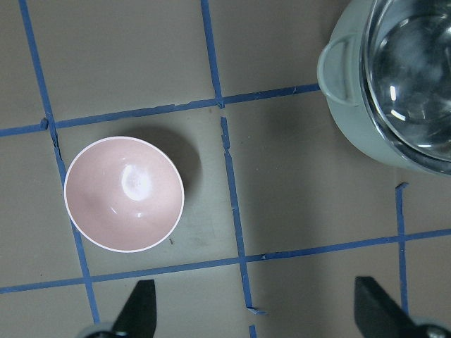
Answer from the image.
Q1. Still short of the lid after the jaws advance 580 mm straight ahead? Reply YES or NO.
A1. NO.

Q2. Based on the wrist camera, what up or down move of the end effector aligns it with the lid? (in mm) Number only. Use signs: + is up.
A2. +176

Q3. Would the gripper have to move left or right to meet the lid?
A3. right

